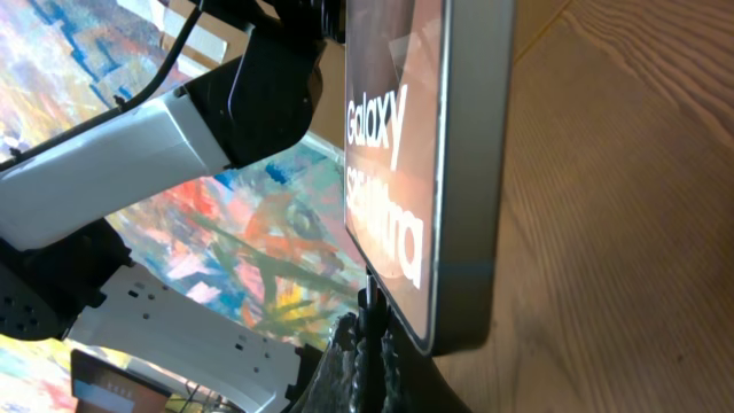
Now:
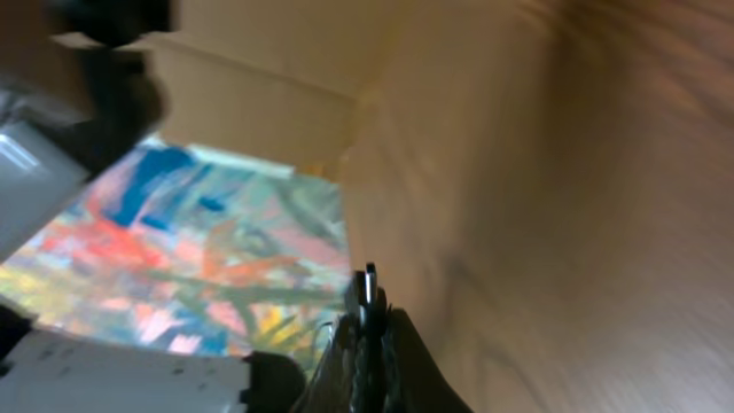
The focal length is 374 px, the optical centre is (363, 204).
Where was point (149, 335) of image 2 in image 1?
[176, 273]
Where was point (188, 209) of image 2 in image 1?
[252, 172]
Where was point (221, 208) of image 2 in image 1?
[284, 180]
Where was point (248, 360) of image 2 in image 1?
[298, 352]
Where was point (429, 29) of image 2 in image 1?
[559, 79]
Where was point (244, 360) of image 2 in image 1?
[296, 352]
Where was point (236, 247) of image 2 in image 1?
[283, 220]
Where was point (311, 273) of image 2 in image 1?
[343, 267]
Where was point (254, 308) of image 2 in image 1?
[278, 281]
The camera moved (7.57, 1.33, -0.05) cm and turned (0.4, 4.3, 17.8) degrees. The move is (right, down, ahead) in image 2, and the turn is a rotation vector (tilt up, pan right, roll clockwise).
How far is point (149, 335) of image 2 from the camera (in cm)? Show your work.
Match in image 1: (176, 273)
Lens distortion: small
Corrected for the turn = (176, 273) rotated by (-0.4, -4.3, -17.8) degrees = (172, 339)
Parallax in x = 172 - 149 = 23 px
Pixels from centre = 172 - 363 = -191 px
Depth = (focal length * move right - pixels from centre * move ahead) / parallax = (374 * 7.57 - (-191) * (-0.05)) / 23 = (2831.18 - 9.55) / 23 = 2821.63 / 23 = 122.7 cm
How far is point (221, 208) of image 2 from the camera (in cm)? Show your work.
Match in image 1: (284, 180)
Lens distortion: small
Corrected for the turn = (284, 180) rotated by (-0.4, -4.3, -17.8) degrees = (251, 212)
Parallax in x = 251 - 221 = 30 px
Pixels from centre = 251 - 363 = -112 px
Depth = (focal length * move right - pixels from centre * move ahead) / parallax = (374 * 7.57 - (-112) * (-0.05)) / 30 = (2831.18 - 5.6) / 30 = 2825.58 / 30 = 94.2 cm
